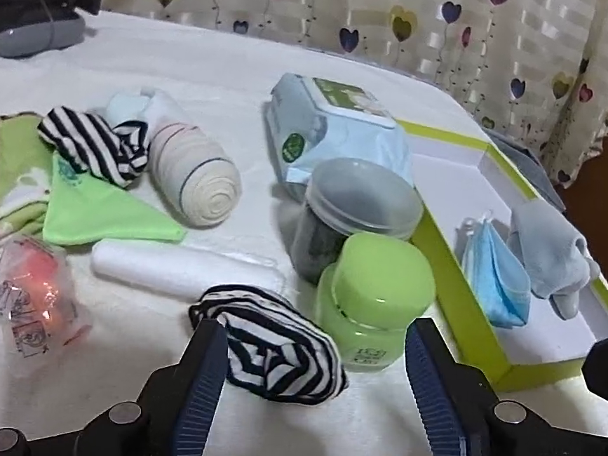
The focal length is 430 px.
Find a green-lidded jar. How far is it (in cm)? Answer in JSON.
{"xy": [379, 294], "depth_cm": 18.9}
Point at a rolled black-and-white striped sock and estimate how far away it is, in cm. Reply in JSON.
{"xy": [277, 358], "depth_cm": 18.6}
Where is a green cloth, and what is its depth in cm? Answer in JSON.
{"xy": [98, 210], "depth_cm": 22.1}
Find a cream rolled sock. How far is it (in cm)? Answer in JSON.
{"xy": [196, 179], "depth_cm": 24.4}
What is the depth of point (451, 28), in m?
0.81
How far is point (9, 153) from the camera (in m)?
0.22
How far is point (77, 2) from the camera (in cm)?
43.4
